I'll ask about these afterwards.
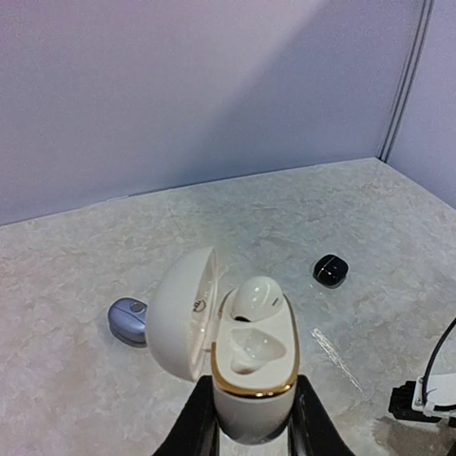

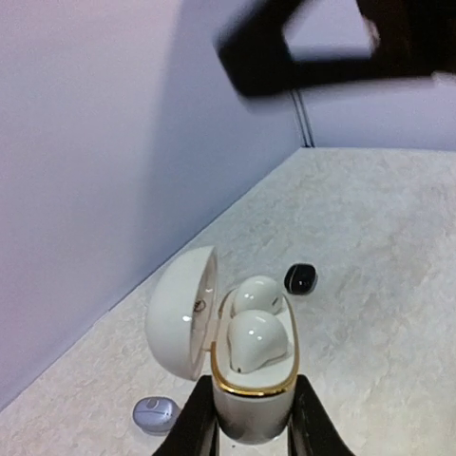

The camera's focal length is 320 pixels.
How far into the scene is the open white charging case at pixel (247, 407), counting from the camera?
2.7 inches.
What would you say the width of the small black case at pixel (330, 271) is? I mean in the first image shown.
1.9 inches.
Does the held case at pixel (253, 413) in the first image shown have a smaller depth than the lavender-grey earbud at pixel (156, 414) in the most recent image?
Yes.
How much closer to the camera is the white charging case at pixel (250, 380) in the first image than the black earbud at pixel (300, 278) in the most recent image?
16.2 inches.
